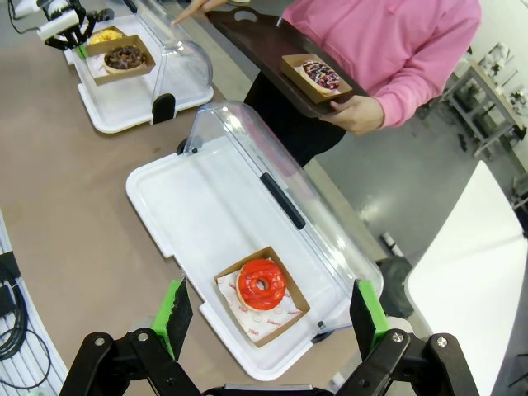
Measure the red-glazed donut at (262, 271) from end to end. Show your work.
True span ≈ 9.1 cm
Endpoints: (261, 259), (261, 309)
Span in pixels = 309 - 259 = 50 px
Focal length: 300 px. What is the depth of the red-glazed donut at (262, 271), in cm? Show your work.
Depth = focal length * true span / span in pixels = 300 * 9.1 / 50 = 54.6 cm
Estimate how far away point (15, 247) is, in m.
0.397
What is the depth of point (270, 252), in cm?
55.2
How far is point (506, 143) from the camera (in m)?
4.837
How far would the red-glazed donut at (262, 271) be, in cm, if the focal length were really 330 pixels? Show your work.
Depth = focal length * true span / span in pixels = 330 * 9.1 / 50 = 60.1 cm
